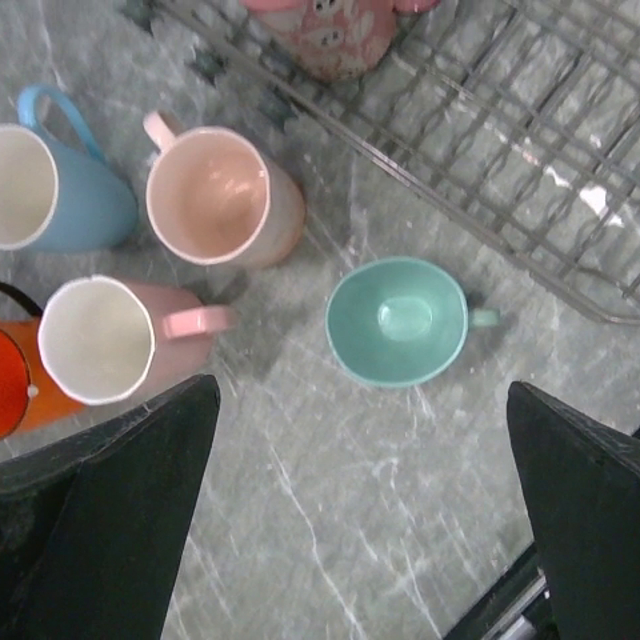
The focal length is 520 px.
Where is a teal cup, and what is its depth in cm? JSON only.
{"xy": [398, 319], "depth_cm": 40.5}
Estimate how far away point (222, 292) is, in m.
0.434
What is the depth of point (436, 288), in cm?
36.8
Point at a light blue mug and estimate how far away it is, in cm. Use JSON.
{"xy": [30, 192], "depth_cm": 39.3}
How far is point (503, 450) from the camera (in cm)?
39.6
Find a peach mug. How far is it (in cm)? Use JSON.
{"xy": [116, 339], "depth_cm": 39.5}
